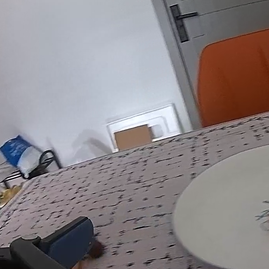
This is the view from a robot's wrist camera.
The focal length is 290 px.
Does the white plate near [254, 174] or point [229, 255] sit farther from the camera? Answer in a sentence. In terms of distance to the camera, between the white plate near [254, 174] and point [229, 255] the larger belongs to the white plate near [254, 174].
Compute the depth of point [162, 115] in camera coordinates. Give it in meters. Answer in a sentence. Point [162, 115] is at a depth of 1.840 meters.
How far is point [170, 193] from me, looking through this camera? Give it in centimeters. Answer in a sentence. Point [170, 193] is at a depth of 38.7 centimeters.
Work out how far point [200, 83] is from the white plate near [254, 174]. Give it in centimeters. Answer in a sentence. The estimated distance from the white plate near [254, 174] to point [200, 83] is 47.6 centimeters.
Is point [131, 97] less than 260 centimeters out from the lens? Yep.
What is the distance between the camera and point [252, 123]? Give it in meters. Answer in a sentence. Point [252, 123] is at a depth of 0.518 meters.
